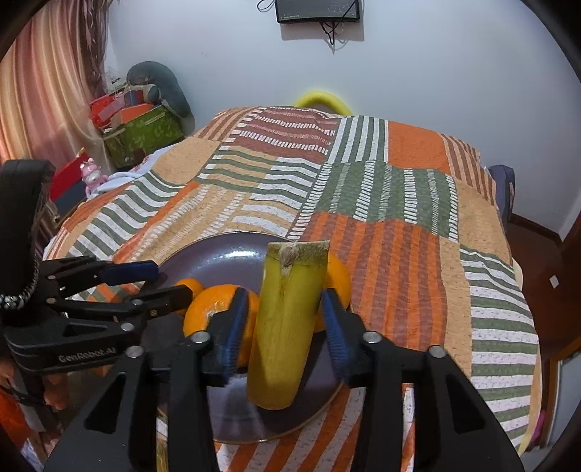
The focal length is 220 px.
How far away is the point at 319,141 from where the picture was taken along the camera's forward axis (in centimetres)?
38.6

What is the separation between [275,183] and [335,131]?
19.4 cm

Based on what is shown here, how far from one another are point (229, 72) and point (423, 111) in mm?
1098

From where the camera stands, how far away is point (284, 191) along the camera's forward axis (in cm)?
30.7

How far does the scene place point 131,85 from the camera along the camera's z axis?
1.04 meters

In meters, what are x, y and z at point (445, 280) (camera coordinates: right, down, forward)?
(0.171, 0.042, 0.190)

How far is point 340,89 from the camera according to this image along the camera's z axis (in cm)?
93.6

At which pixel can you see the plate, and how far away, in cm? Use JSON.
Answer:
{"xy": [225, 254], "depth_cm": 22.2}

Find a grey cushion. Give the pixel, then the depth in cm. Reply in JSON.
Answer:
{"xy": [159, 89], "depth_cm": 104.8}

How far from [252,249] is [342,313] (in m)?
0.14

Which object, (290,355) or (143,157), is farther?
(143,157)

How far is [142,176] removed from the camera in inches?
12.92

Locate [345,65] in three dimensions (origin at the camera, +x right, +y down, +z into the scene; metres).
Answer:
(0.303, -0.865, 0.827)

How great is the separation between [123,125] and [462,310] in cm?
161.4

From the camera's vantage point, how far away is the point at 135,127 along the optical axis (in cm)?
103.3

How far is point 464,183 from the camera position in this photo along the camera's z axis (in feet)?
0.88

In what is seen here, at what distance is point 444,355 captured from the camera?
5.8cm

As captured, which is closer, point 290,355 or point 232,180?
point 290,355
